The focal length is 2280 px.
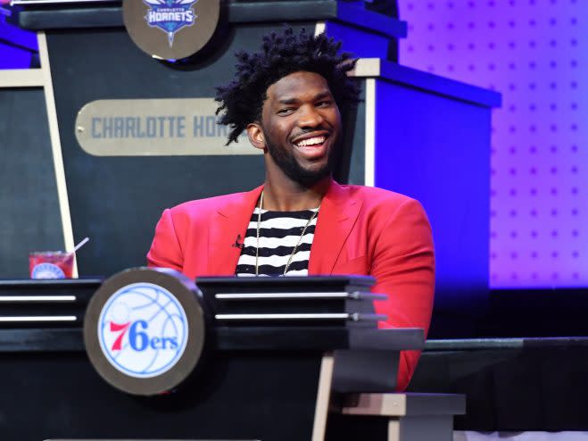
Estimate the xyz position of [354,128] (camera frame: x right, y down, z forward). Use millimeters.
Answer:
(150, -228, 5625)

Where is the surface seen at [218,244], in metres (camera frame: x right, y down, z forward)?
(-0.16, 0.05, 4.74)

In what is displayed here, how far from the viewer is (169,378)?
297cm

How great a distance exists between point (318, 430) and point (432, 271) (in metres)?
1.36

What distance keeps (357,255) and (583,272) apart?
310cm

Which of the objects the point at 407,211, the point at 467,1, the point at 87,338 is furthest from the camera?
the point at 467,1

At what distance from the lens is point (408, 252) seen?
4.38 meters

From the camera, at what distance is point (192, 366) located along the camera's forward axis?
2957mm

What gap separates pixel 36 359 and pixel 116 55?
9.00 feet

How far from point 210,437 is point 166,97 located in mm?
2847

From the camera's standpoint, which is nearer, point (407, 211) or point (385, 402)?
point (385, 402)

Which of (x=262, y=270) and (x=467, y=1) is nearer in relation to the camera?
(x=262, y=270)

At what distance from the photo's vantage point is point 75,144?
595 centimetres

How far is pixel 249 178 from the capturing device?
576 centimetres

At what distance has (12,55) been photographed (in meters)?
6.51

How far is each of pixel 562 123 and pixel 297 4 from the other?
2197 millimetres

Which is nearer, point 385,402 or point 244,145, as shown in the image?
point 385,402

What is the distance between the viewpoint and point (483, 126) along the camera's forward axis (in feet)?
21.1

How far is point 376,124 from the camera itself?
5575 millimetres

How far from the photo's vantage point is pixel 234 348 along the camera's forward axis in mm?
3010

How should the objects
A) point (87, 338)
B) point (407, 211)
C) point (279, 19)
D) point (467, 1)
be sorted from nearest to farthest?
point (87, 338) → point (407, 211) → point (279, 19) → point (467, 1)

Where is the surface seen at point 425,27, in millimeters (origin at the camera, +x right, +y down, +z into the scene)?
(447, -658, 7774)

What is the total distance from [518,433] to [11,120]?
6.31 ft
